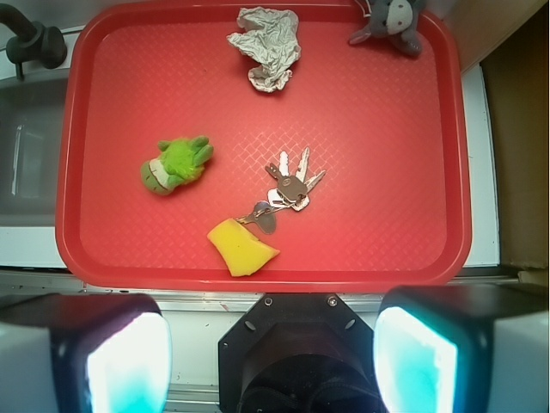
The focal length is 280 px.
Judge whether the point at (271, 275) lies more than 20cm away from the camera.
Answer:
Yes
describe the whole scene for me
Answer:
A red tray holds a few loose items: a bunch of keys, a yellow piece that looks like foam or sponge, a green plush toy, crumpled paper and a gray plush toy at the top edge. A gray sink with a dark faucet is on the left, and a brown panel or box is on the right. The gripper's two jaws, with bright glowing faces, are at the bottom of the frame.
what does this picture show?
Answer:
A wrist-camera view of a red tray with keys, small plush toys, crumpled paper and a yellow piece on it, next to a sink.
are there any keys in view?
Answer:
Yes, a bunch on the tray.
Report the point-to-point distance between the green animal located at (174, 166) and the point at (271, 275).
Answer:
13.9cm
